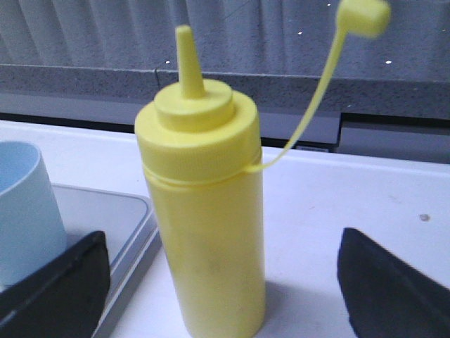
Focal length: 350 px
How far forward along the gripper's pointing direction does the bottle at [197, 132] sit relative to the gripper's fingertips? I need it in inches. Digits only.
1.9
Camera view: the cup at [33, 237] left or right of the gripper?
left
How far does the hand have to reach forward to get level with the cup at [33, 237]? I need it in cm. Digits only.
10.4
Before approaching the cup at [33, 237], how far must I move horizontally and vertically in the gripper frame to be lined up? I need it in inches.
left: 5.2, down: 2.4
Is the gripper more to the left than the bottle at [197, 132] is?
No
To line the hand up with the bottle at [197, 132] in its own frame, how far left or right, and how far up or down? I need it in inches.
left: 0.6, up: 1.2
